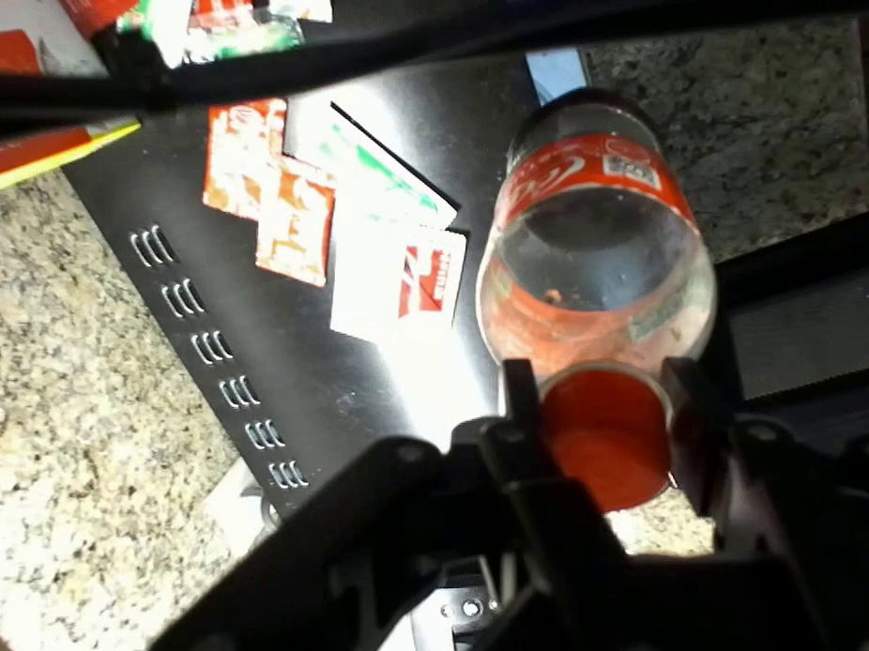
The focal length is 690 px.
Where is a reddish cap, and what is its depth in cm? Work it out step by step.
Position in the image: (604, 416)
Endpoints: (599, 363), (612, 510)
Span in the image = √((612 − 599)² + (510 − 363)²) = 148 px
Real span ≈ 3.2 cm
Depth = focal length × real span / span in the image = 690 × 3.2 / 148 = 14.9 cm
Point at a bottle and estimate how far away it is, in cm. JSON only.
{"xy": [596, 275], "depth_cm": 18.1}
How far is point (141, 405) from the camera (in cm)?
57.7
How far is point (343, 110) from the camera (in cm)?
38.5
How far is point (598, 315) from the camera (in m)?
0.178
